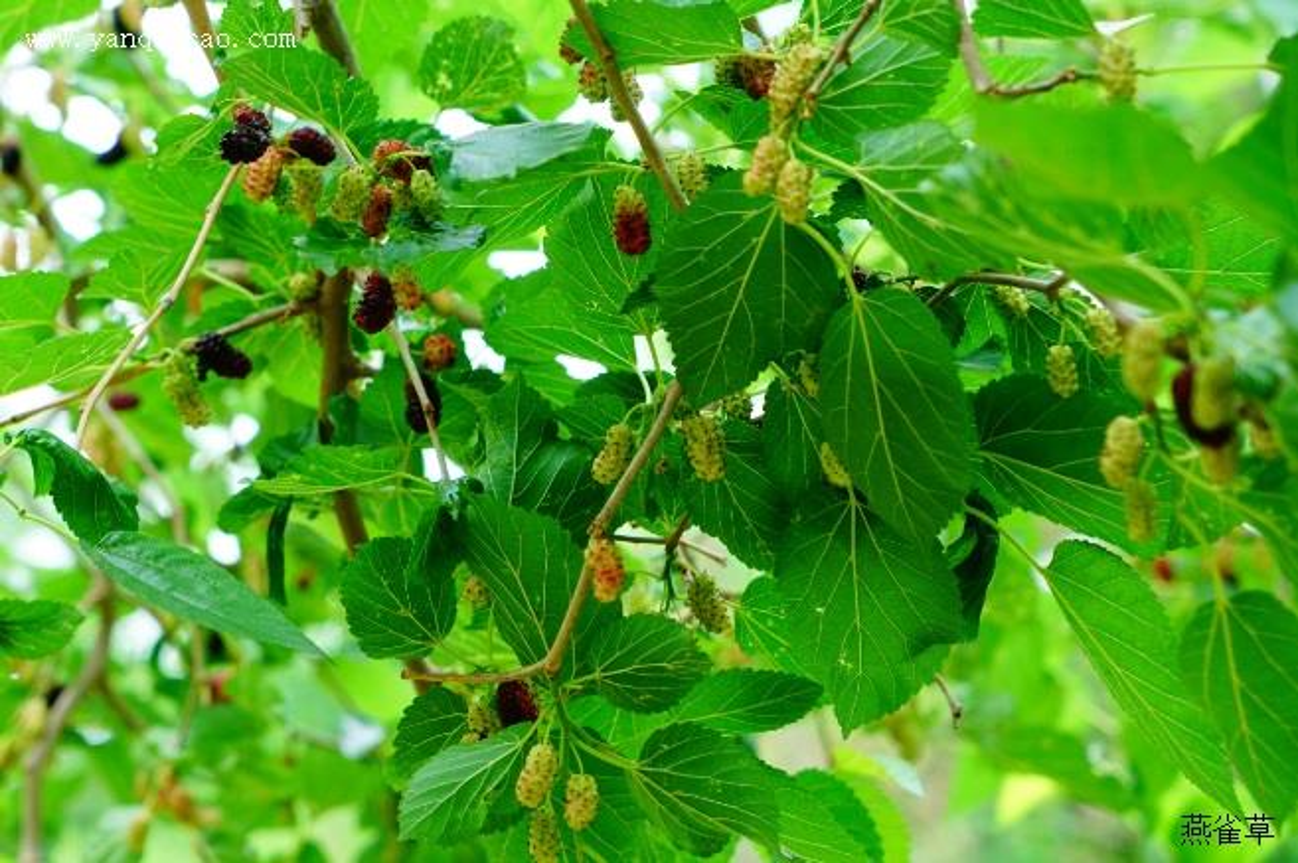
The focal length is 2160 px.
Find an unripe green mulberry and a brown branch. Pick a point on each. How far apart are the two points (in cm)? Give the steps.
Unripe green mulberry: pixel (1142, 360), depth ~ 54.9 cm
Brown branch: pixel (587, 571), depth ~ 68.1 cm
Gap in the image plane ~ 15.8 cm
Depth gap = 68.1 - 54.9 = 13.2 cm
Total distance = sqrt(gap in the image plane**2 + depth gap**2) = sqrt(15.8**2 + 13.2**2) = 20.6 cm
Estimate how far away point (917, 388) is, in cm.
65.5
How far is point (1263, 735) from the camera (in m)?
0.612
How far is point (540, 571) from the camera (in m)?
0.703
